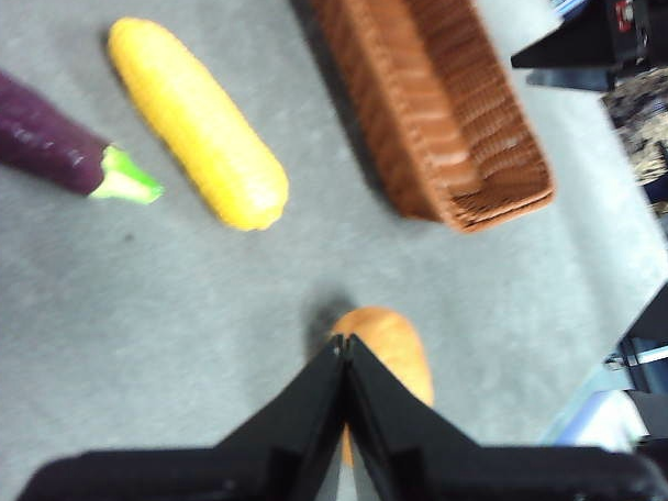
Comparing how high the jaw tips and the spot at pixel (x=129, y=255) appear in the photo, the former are lower.
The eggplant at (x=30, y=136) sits 175mm from the gripper's fingertips.
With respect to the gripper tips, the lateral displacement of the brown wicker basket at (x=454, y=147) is 108mm right.
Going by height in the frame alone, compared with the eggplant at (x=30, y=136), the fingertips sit lower.
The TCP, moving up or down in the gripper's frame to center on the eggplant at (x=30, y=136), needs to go 42mm up.
